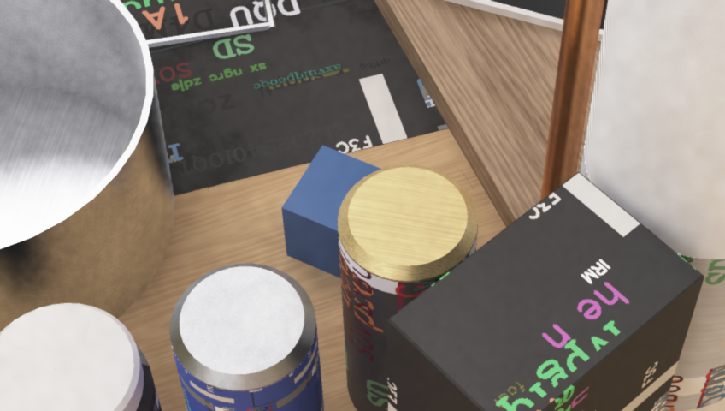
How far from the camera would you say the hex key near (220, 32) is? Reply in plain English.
Depth: 0.796 metres.
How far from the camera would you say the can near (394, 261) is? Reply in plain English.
Depth: 0.558 metres.
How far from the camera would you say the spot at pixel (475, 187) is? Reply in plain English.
Depth: 0.741 metres.
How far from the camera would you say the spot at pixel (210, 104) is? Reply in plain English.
Depth: 0.774 metres.
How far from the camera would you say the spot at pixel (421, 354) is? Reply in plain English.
Depth: 0.493 metres.
